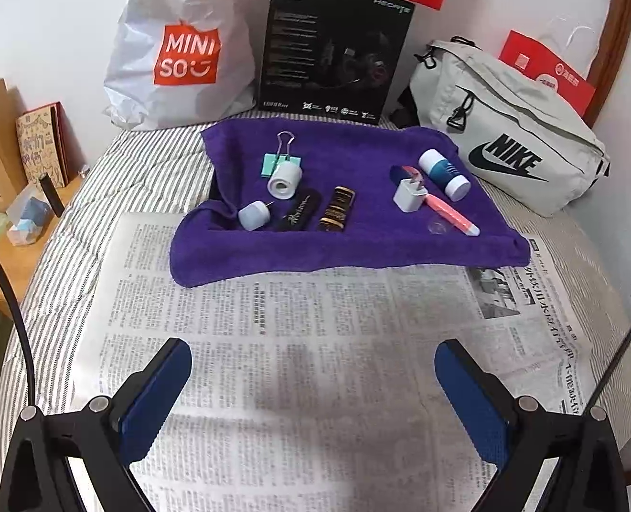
distance camera the point at [309, 237]
[metres] 0.237 meters
If I'm looking through this camera, how far away is the point at [490, 220]? [metres] 0.319 meters
How far off is the point at [405, 409] from whoever took this picture? [metres] 0.190 meters
What's the depth to the point at [141, 294]? [metres] 0.216 meters
Estimate the camera's range to the point at [187, 229]. [metres] 0.224 meters
Report the depth value at the point at [217, 119]. [metres] 0.397 meters
Report the depth value at the point at [274, 93]. [metres] 0.417 meters
